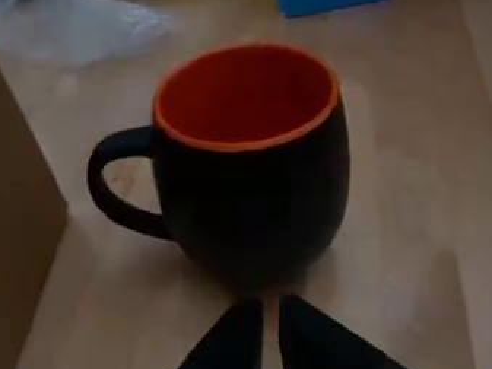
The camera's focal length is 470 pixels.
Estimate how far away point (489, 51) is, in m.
0.407
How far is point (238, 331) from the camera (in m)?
0.084
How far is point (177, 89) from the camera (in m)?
0.229
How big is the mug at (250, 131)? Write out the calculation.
Physical size ≈ 11.4 cm
Edges: (181, 248), (300, 50)
Apparent size = sqrt((300 - 181)^2 + (248 - 50)^2) = 231 px
